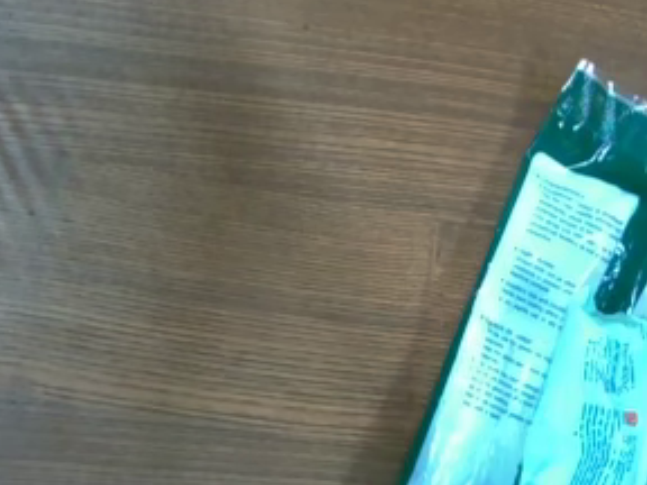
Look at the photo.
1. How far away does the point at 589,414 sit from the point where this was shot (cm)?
28.3cm
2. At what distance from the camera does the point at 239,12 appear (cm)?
32.0cm
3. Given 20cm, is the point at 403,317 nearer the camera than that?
no
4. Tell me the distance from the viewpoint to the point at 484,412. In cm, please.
30.0cm
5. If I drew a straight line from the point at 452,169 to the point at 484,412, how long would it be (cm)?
10.6cm
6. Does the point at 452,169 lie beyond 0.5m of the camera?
no
